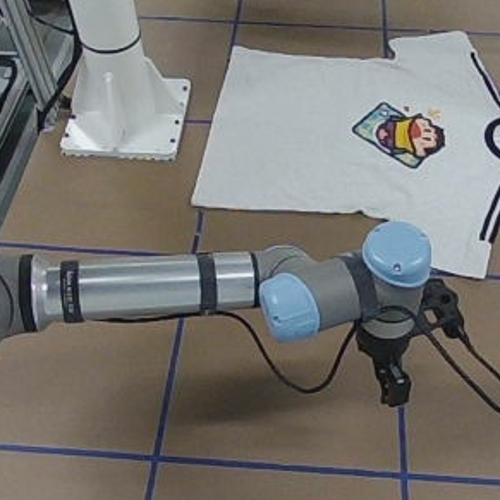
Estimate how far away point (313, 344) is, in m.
1.146
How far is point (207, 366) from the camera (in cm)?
111.9
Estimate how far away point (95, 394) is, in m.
1.089
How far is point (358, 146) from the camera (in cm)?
143.3
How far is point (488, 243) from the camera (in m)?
1.282
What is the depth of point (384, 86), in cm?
155.7
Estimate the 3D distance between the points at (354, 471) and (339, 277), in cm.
44.5
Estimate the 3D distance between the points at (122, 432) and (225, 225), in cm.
46.8
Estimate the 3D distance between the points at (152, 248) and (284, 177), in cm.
32.6
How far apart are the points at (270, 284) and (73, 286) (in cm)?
23.9
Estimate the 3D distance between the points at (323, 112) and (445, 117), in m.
0.288
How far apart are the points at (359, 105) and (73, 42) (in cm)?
65.9
